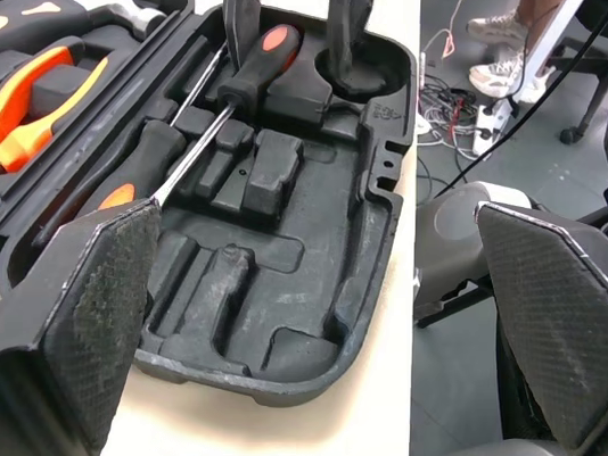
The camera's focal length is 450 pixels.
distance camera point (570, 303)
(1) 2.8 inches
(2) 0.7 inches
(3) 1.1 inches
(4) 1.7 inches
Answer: 1
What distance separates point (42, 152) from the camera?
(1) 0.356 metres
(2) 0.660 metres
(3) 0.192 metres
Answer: 3
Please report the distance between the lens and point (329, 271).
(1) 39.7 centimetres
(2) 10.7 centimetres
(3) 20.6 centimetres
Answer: 3
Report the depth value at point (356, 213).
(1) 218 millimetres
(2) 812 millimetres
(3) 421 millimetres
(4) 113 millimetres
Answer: 1
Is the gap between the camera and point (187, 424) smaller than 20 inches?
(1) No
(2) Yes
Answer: 2
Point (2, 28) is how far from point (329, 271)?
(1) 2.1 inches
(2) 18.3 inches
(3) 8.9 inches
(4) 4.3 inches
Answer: 3
